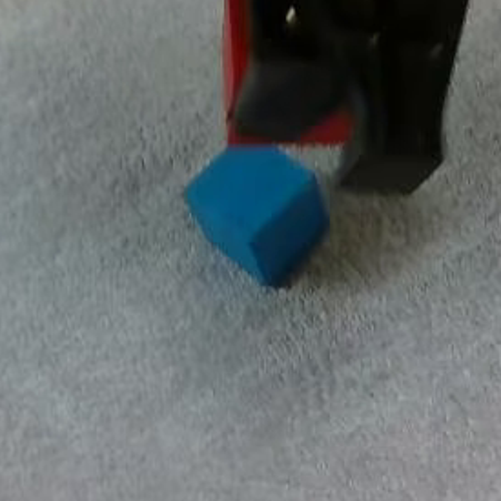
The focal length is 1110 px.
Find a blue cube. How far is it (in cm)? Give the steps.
Location: (254, 203)
Endpoints: (214, 159), (309, 254)
Size in the image = √((309 - 214)² + (254 - 159)²) = 134 px
Real size ≈ 5.7 cm
Depth = focal length × real size / size in the image = 1110 × 5.7 / 134 = 47.2 cm
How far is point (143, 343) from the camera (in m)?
0.460
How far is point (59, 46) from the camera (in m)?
0.550
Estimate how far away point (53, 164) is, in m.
0.514
